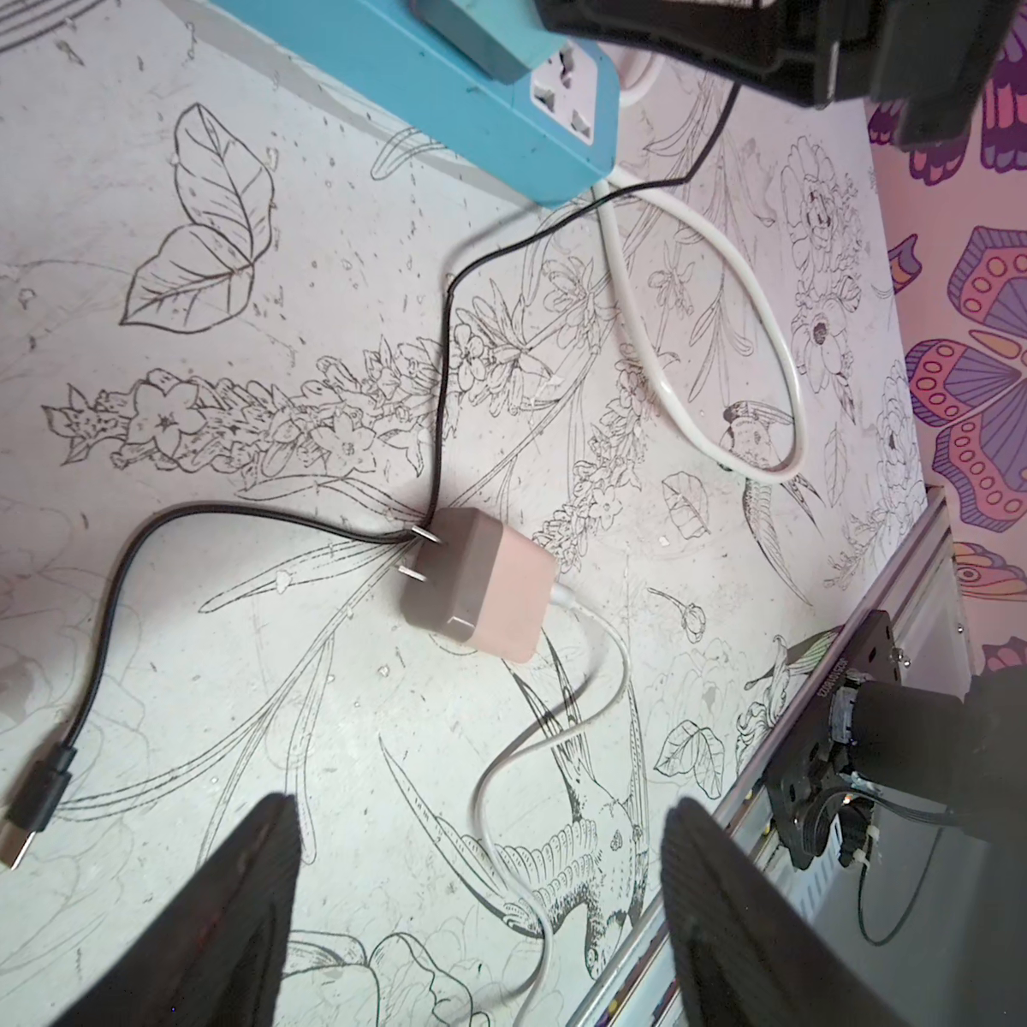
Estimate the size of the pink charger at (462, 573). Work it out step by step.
Physical size ≈ 5.1 cm
Edges: (416, 555), (548, 607)
Size in pixels = √((548 - 416)² + (607 - 555)²) = 142 px
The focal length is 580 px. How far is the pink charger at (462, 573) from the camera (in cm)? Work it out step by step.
Depth = focal length × physical size / size in pixels = 580 × 5.1 / 142 = 20.8 cm
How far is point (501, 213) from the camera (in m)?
0.237
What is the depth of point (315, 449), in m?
0.186
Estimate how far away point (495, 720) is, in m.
0.228
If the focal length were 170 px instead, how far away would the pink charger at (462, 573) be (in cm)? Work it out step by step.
Depth = focal length × physical size / size in pixels = 170 × 5.1 / 142 = 6.1 cm
